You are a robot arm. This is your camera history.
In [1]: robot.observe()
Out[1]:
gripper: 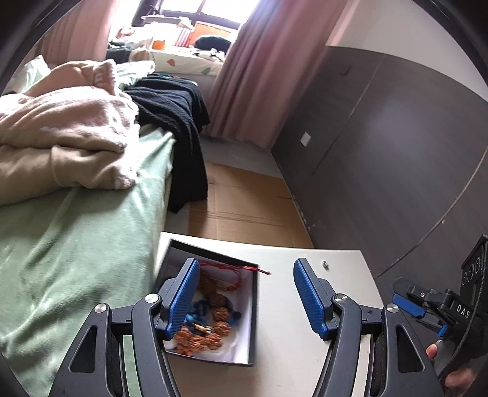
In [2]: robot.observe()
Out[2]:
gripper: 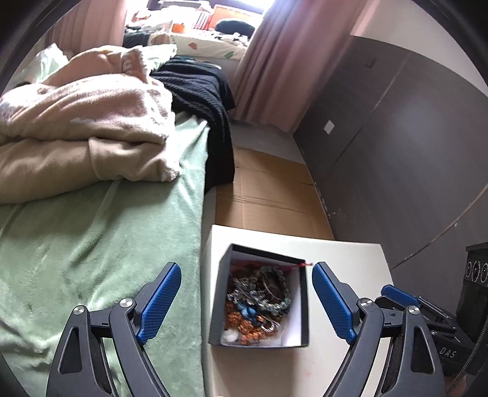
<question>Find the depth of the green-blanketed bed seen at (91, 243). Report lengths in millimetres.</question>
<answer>191 mm</answer>
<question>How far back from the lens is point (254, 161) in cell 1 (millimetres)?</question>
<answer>1482 mm</answer>
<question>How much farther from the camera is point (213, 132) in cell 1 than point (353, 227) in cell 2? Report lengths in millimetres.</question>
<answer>515 mm</answer>
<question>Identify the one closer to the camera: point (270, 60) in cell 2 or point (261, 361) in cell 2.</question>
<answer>point (261, 361) in cell 2</answer>
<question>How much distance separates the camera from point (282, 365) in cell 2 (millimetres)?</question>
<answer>187 mm</answer>
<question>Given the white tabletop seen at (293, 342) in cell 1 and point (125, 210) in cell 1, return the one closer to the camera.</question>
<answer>the white tabletop seen at (293, 342) in cell 1</answer>
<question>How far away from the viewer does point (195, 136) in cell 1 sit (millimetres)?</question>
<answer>634 mm</answer>
